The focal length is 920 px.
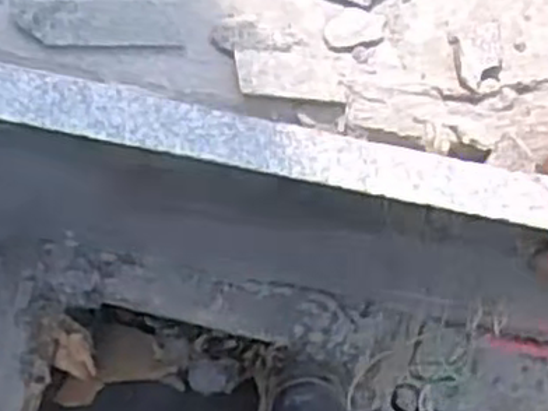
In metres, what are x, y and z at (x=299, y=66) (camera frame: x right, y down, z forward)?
(0.010, -0.053, 0.354)

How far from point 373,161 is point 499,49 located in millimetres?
98

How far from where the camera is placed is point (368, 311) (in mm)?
1112

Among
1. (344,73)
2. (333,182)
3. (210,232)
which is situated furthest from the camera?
(210,232)

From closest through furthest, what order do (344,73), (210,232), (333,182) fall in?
(333,182), (344,73), (210,232)

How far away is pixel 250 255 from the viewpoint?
1116 millimetres

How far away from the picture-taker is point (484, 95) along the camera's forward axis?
36.0 centimetres

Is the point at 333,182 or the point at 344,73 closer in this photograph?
the point at 333,182

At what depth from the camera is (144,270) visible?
1.121m

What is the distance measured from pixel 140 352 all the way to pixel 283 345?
249mm

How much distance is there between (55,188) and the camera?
111.9cm

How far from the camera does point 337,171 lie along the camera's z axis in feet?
0.962

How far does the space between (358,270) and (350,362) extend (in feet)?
0.367

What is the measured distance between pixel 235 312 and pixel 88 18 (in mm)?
797

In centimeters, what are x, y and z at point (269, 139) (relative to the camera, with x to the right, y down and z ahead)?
(-0.1, -2.1, 29.5)

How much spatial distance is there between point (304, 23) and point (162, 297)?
798 millimetres

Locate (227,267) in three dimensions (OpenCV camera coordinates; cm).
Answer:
(-5.6, 7.5, 112.2)

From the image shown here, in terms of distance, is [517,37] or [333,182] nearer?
[333,182]

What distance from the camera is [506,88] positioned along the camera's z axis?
0.359m

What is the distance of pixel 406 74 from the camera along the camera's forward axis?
1.188 ft

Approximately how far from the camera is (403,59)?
36.4 cm

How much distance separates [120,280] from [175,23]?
79.0 cm
